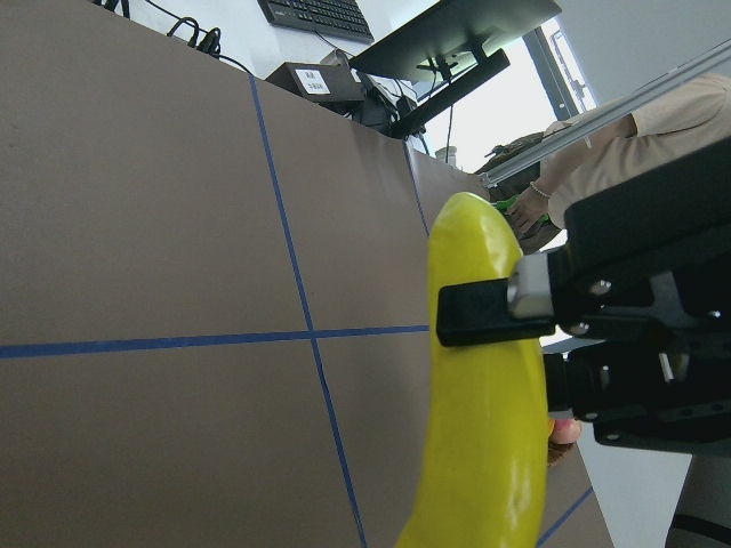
- What depth would a depth sensor at the camera report for the spot at pixel (668, 144) in metres? Reply in plain English.
- It's 1.22 m away.
- Which of the spot at pixel (41, 231) and the spot at pixel (703, 319) is the camera farther from? Reply in plain English.
- The spot at pixel (41, 231) sits farther back.
- Find the depth of the spot at pixel (47, 187). I need it in metres. Reply in plain English.
- Depth: 0.47 m.
- Which is farther out, the spot at pixel (611, 248) or the spot at pixel (364, 328)? Reply in plain English.
- The spot at pixel (364, 328).
- From the camera, how far is the spot at pixel (452, 346) in metres? Reply in plain English.
- Roughly 0.22 m.
